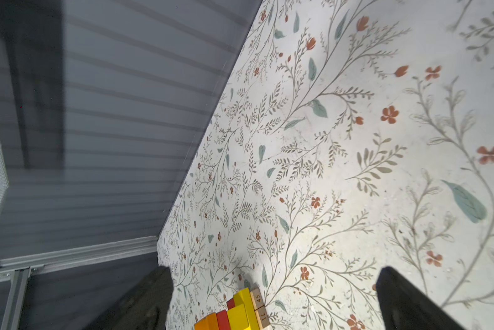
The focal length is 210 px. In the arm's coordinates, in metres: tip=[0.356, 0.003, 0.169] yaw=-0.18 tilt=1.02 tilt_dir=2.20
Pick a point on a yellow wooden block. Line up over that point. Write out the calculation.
Yellow wooden block: pixel (236, 314)
Going straight down, the gripper lands at: (400, 233)
Offset right in the picture ≈ -0.219 m
Offset up in the picture ≈ -0.129 m
Picture right, in the arm's axes = (cos(yaw), sin(yaw)) = (cos(-0.18), sin(-0.18)) = (0.984, -0.179)
Picture up, in the arm's axes = (-sin(yaw), cos(yaw)) = (0.179, 0.984)
Move = offset right · picture right + offset up · picture up = -0.219 · (0.984, -0.179) + (-0.129) · (0.179, 0.984) = (-0.239, -0.088) m
Goal = tip + move = (0.356, 0.003) + (-0.239, -0.088) = (0.117, -0.085) m
Length of the move = √((-0.239)² + (-0.088)²) = 0.255 m
Lined up before moving (within 0.02 m)? 0.255 ≥ 0.02, so no
